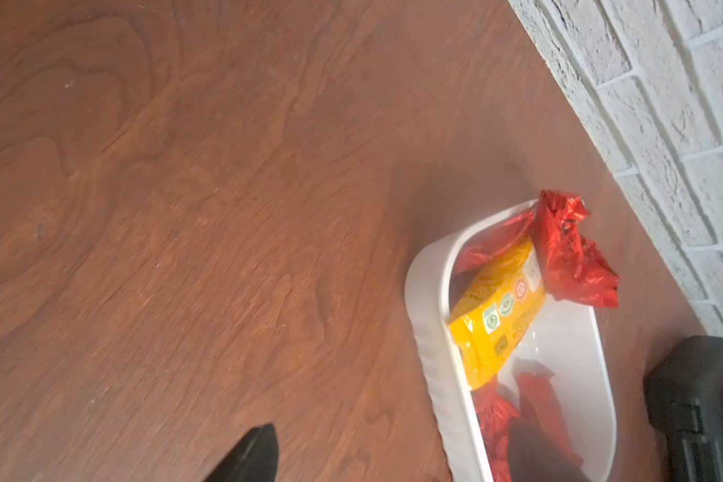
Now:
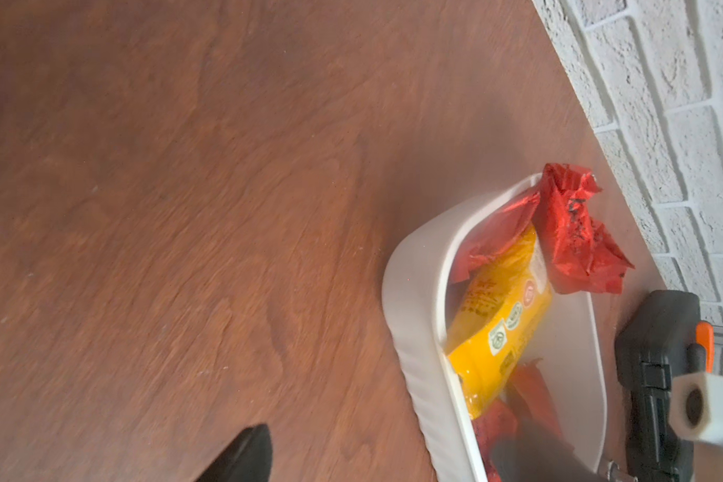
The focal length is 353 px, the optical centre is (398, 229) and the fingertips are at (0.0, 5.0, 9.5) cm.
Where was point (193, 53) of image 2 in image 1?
[282, 106]
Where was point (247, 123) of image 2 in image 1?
[313, 153]
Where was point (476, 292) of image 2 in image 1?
[476, 284]
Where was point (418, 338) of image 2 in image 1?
[429, 321]
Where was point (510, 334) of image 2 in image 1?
[504, 319]
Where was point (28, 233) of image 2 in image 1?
[177, 213]
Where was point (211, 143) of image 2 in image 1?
[288, 165]
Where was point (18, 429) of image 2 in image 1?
[155, 338]
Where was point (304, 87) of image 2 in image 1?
[353, 130]
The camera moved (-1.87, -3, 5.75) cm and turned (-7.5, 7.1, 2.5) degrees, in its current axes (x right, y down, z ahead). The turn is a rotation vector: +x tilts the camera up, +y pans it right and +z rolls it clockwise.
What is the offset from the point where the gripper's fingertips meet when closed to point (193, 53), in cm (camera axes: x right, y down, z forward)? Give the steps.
Match in image 1: (282, 106)
Lens distortion: small
Corrected for the turn = (282, 106) rotated by (7.5, -7.1, -2.5) degrees = (216, 50)
Disparity in x = 216 - 193 = 23 px
Pixels from centre = 216 - 398 = -182 px
Depth = (focal length * move right - pixels from centre * move ahead) / disparity = (353 * (-1.87) - (-182) * 5.75) / 23 = (-660.11 - (-1046.5)) / 23 = 386.39 / 23 = 16.8 cm
Right of the camera: about -9.8 cm
Down from the camera: about -7.8 cm
Offset = (right, down, depth) - fingertips = (-9.8, -7.8, 16.8) - (0.0, 5.0, 9.5) = (-9.8, -12.8, 7.3) cm
Is that point where the fingertips would close? no
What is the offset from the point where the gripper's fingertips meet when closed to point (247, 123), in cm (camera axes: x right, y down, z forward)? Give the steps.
Match in image 1: (313, 153)
Lens distortion: small
Corrected for the turn = (313, 153) rotated by (7.5, -7.1, -2.5) degrees = (256, 104)
Disparity in y = 104 - 123 = -19 px
Pixels from centre = 104 - 229 = -125 px
Depth = (focal length * move down - pixels from centre * move ahead) / disparity = (353 * (-3) - (-125) * 5.75) / (-19) = (-1059 - (-718.75)) / (-19) = -340.25 / (-19) = 17.9 cm
Right of the camera: about -7.7 cm
Down from the camera: about -5.0 cm
Offset = (right, down, depth) - fingertips = (-7.7, -5.0, 17.9) - (0.0, 5.0, 9.5) = (-7.7, -10.0, 8.4) cm
Is that point where the fingertips would close? no
